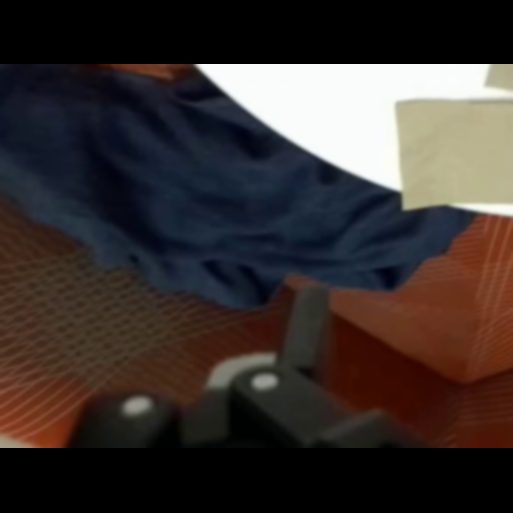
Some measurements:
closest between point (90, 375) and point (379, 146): Point (379, 146).
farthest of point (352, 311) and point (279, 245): Point (352, 311).
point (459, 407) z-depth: 135.3 cm.
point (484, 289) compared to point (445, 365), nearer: Point (484, 289).
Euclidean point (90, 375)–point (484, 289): 60.2 cm.
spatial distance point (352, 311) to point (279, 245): 29.3 cm.
